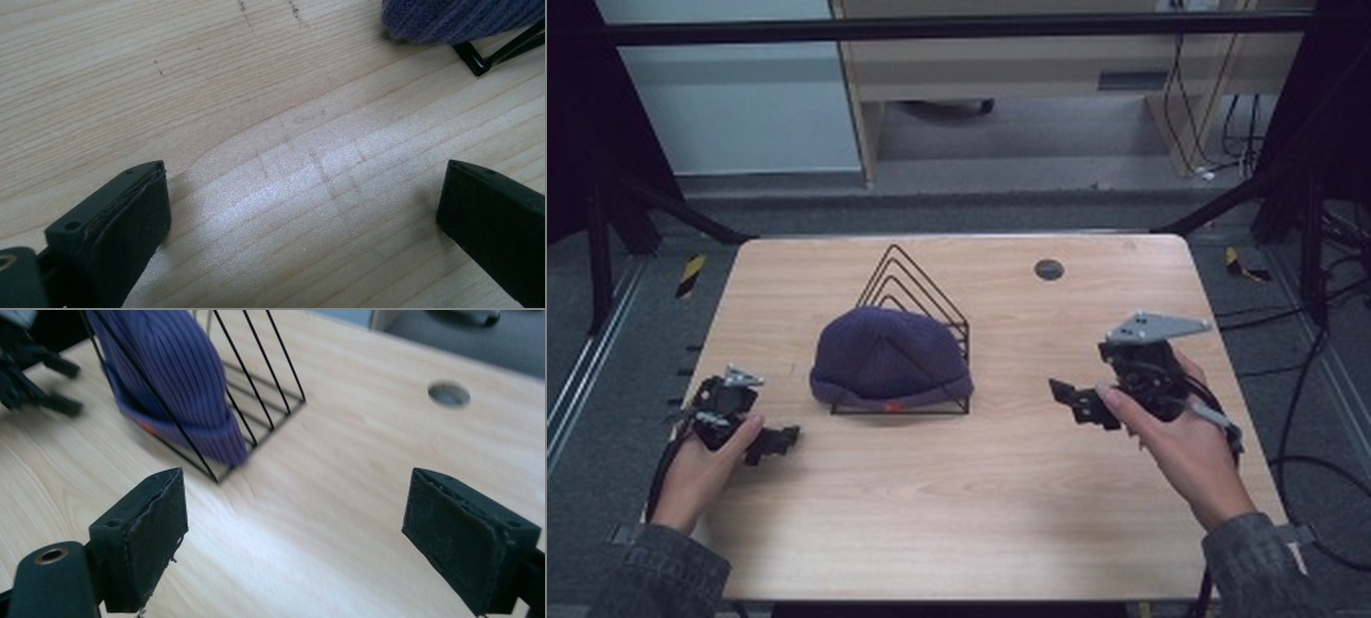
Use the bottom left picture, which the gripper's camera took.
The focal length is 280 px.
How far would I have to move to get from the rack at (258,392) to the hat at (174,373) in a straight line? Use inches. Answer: around 5.1 inches
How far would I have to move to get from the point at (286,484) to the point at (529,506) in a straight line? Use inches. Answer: around 8.9 inches
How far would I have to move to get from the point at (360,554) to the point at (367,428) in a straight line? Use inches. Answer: around 5.9 inches
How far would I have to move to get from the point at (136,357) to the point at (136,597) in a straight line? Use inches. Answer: around 8.9 inches
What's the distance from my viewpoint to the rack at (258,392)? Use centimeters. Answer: around 34.1 centimeters
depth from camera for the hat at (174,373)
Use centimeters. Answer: around 22.8 centimeters
